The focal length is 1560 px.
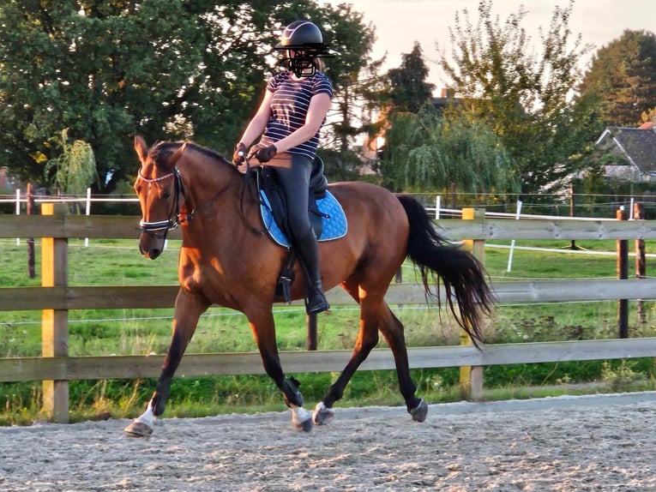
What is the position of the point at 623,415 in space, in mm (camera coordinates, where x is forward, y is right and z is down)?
(11305, 2145, 1228)

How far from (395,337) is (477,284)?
75 centimetres

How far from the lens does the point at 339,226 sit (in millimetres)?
10609

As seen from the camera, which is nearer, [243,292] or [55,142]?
[243,292]

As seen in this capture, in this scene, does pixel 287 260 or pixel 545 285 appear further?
pixel 545 285

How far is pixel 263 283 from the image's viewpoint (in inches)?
381

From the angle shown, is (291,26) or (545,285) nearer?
(291,26)

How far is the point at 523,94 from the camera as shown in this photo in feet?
187

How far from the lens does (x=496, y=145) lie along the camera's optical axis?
53.3 metres

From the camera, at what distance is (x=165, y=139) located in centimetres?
5937

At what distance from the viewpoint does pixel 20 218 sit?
10593mm

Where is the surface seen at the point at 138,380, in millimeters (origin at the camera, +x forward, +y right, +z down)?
(12593, -1531, 1084)

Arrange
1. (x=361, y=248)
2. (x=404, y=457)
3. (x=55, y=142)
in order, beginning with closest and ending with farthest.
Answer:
(x=404, y=457) → (x=361, y=248) → (x=55, y=142)

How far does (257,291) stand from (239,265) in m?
0.24

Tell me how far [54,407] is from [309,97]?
277 cm

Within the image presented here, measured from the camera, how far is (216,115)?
6247 centimetres

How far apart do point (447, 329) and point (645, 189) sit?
1990 inches

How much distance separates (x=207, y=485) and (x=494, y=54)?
4928 centimetres

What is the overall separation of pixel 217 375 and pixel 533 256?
926 inches

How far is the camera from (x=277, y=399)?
1230 cm

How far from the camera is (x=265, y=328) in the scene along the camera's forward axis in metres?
9.76

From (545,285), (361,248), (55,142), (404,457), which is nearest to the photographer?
(404,457)

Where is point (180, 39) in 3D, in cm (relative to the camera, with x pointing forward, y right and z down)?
(5865, -555, -779)
